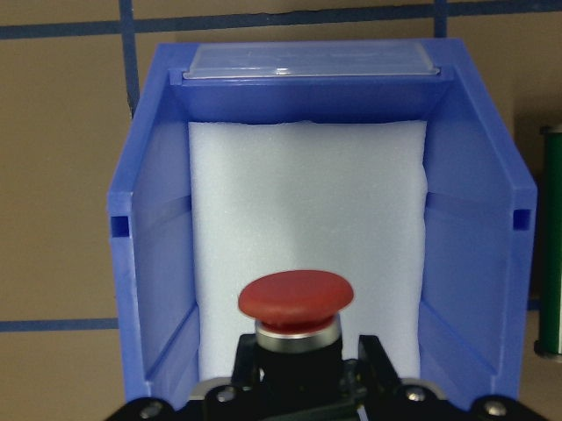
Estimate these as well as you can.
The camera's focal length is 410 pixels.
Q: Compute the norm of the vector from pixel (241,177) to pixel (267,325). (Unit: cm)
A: I'd say 17.7 cm.
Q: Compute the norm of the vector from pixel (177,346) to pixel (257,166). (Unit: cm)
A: I'd say 13.4 cm.
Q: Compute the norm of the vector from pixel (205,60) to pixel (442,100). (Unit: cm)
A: I'd say 15.6 cm.
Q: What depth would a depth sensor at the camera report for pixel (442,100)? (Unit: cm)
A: Roughly 26.7 cm.
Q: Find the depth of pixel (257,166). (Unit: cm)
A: Estimated at 29.7 cm.
